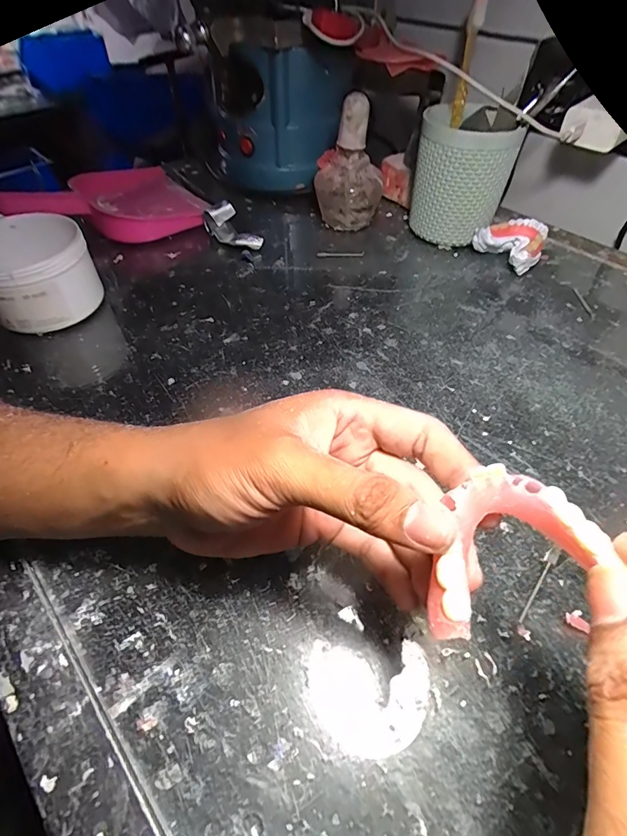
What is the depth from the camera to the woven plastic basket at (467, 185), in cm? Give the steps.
Edge pixels: (450, 105), (412, 230)
Actual size across the view ≈ 13.4 cm
Apparent size = √((450 - 412)² + (230 - 105)²) = 131 px
Focal length ≈ 420 px
Distance = focal length × actual size / apparent size = 420 × 13.4 / 131 = 43.0 cm
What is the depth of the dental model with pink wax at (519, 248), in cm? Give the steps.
Edge pixels: (480, 228), (538, 262)
Actual size across the view ≈ 6.8 cm
Apparent size = √((538 - 480)² + (262 - 228)²) = 67 px
Distance = focal length × actual size / apparent size = 420 × 6.8 / 67 = 42.6 cm
